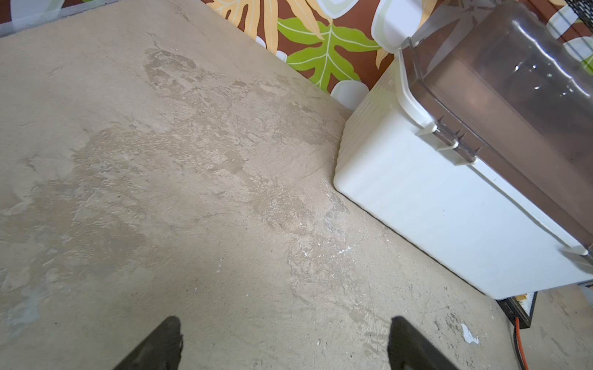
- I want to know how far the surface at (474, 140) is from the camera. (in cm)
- 23.2 cm
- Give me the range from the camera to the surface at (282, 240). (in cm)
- 24.0 cm
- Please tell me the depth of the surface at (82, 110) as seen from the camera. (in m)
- 0.203 m
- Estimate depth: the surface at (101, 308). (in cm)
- 14.2 cm
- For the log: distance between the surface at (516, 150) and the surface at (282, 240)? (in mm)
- 231 mm
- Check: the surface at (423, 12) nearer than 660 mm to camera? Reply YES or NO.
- YES
